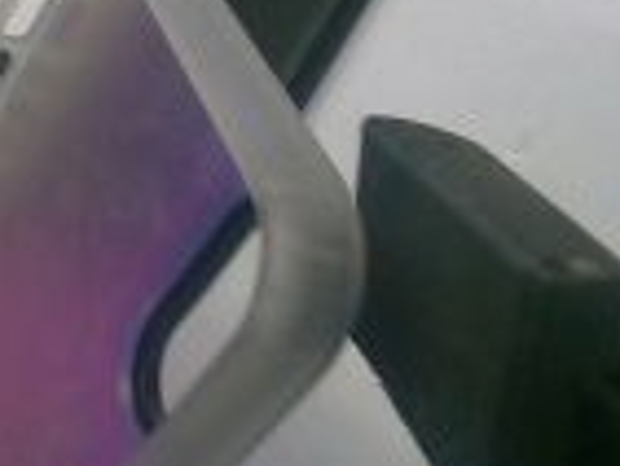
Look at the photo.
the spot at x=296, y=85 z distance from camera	0.23 m
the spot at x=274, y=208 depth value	0.08 m
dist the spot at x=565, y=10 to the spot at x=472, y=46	0.02 m
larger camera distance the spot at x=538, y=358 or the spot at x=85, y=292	the spot at x=85, y=292
